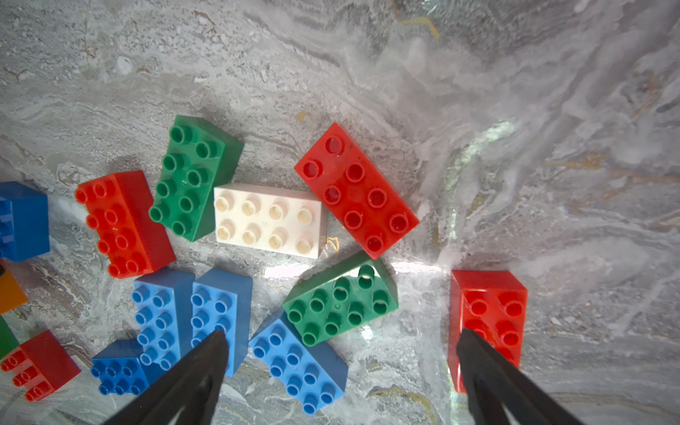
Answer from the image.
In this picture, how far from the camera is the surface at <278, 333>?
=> 14.8 centimeters
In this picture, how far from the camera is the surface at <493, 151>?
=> 12.5 centimeters
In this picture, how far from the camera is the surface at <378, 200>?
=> 12.0 centimeters
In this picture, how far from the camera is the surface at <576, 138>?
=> 11.7 centimeters
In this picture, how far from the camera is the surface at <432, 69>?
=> 12.1 centimeters
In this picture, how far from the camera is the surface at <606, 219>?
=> 12.3 centimeters
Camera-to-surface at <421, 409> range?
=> 16.9 centimeters
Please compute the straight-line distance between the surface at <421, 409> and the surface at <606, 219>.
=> 15.8 centimeters
